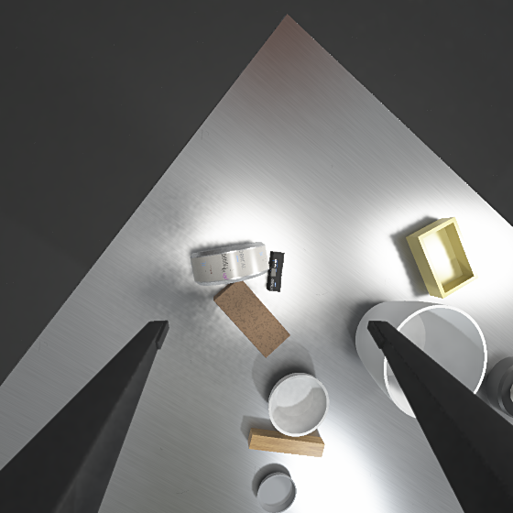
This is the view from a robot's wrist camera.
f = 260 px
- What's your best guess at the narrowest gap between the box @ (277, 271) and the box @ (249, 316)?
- around 1.6 centimeters
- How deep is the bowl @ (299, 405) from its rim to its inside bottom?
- around 1.9 centimeters
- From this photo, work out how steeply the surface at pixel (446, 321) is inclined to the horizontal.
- around 81°
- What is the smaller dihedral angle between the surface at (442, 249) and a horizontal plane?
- around 0°
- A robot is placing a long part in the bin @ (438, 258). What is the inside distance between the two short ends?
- around 8.5 centimeters
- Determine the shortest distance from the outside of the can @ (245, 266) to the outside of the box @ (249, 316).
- around 0.4 centimeters
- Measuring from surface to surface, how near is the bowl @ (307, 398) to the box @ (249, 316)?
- around 3.8 centimeters
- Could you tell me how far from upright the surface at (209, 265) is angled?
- around 57°
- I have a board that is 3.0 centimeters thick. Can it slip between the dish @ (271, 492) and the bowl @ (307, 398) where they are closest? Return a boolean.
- true
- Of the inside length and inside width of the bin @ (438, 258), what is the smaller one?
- around 5.2 centimeters
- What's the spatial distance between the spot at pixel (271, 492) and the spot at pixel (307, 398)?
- around 14.0 centimeters
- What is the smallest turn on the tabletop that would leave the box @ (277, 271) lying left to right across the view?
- around 84°
